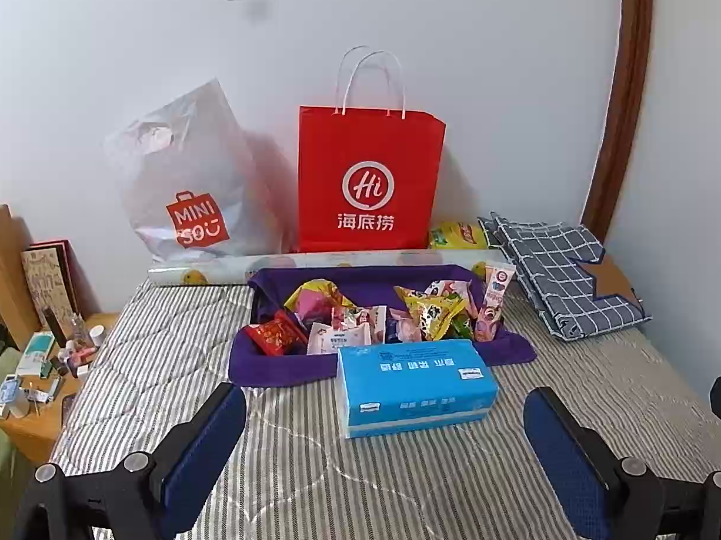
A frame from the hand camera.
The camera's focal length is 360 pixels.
Which is the more distant of the snack packets and the purple fabric bin? Probably the snack packets.
From this photo, how wide is the blue tissue pack (inches)? I'd estimate 3.7 inches.
From this vantage point, how far off is the blue tissue pack (inches)? Roughly 13.4 inches from the viewpoint.
